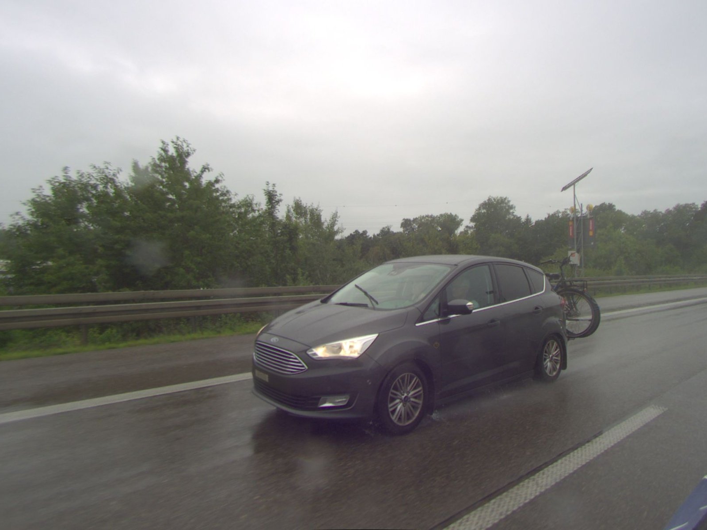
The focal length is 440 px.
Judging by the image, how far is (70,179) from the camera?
14.5 metres

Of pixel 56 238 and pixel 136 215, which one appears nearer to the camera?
pixel 56 238

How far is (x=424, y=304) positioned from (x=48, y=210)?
548 inches

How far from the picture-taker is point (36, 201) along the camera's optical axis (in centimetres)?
1546

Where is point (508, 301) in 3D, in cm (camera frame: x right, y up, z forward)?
(176, -40, 491)

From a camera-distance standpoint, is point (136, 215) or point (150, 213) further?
point (136, 215)

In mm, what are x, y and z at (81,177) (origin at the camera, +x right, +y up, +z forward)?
(-9007, 2791, 14811)

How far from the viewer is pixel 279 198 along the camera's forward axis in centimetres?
2056

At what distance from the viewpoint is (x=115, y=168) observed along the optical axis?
49.3ft

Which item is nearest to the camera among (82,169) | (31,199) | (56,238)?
(56,238)

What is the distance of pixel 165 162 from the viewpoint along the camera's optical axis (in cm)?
1476

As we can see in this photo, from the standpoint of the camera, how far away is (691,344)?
794 centimetres

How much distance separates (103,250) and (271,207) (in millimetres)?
8009

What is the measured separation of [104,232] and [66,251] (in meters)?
1.63

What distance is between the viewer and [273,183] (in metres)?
20.7

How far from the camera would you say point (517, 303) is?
16.1ft

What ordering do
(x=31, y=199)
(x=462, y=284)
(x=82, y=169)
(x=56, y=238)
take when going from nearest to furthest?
(x=462, y=284) < (x=56, y=238) < (x=31, y=199) < (x=82, y=169)

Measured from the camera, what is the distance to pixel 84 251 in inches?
547

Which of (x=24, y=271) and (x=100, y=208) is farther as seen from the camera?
(x=24, y=271)

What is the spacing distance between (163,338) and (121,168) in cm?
909

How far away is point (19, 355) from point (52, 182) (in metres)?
11.2

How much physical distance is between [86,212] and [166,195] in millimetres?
2471

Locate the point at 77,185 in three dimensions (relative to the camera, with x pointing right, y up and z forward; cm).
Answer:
(-900, 251, 1463)
